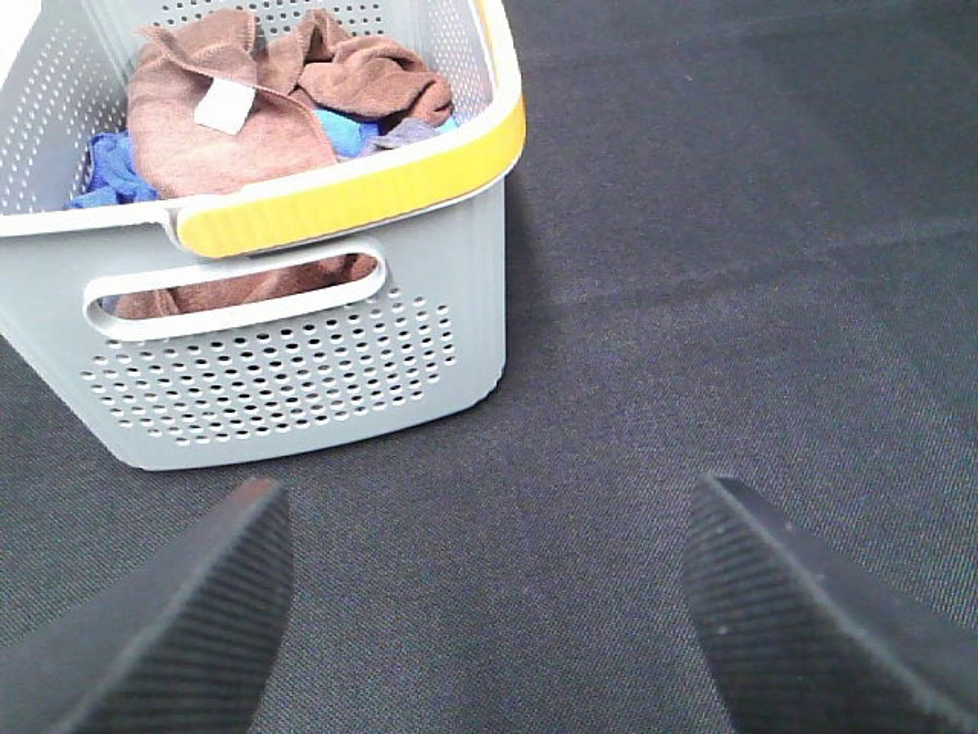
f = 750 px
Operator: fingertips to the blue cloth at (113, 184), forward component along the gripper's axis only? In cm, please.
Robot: 37.9 cm.
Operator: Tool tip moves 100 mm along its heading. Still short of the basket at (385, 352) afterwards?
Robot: Yes.
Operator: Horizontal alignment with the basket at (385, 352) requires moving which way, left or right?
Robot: Left.
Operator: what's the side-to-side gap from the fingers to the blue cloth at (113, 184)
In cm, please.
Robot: 22.7 cm to the left.
